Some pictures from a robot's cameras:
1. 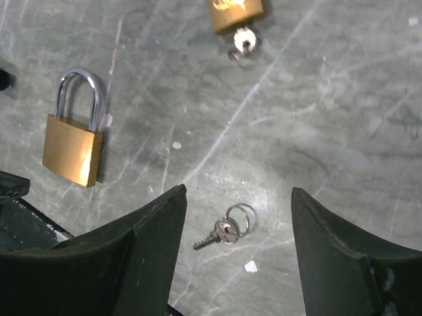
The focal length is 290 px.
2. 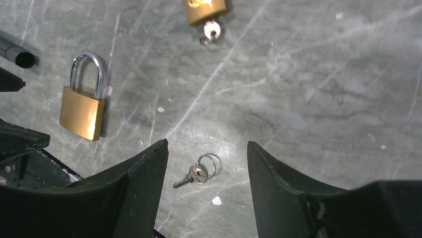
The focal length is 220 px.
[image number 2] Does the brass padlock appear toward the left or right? left
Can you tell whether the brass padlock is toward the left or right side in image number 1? left
